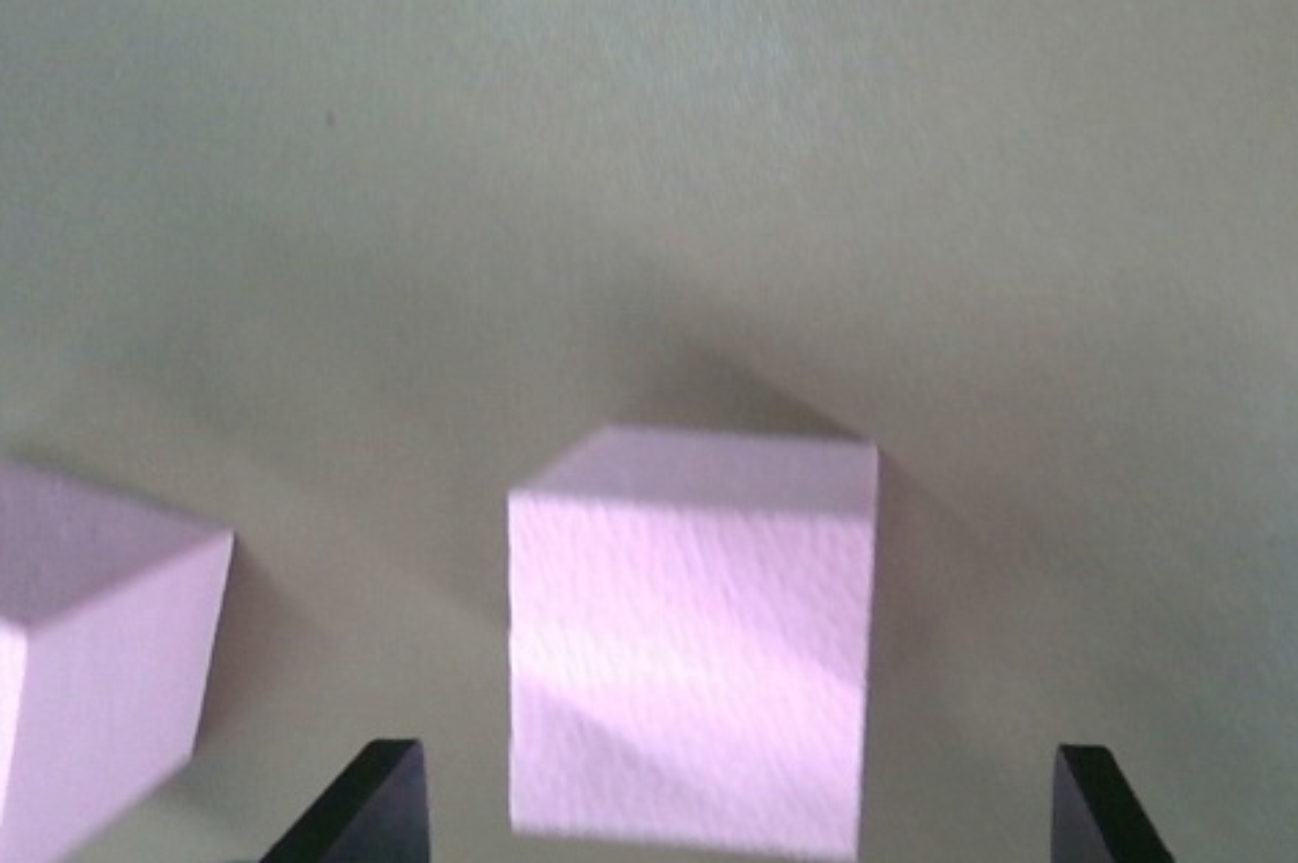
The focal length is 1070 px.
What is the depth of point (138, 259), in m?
0.24
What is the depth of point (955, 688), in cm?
23.9
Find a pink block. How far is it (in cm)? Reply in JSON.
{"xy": [67, 597], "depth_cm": 20.1}
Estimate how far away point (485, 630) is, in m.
0.25
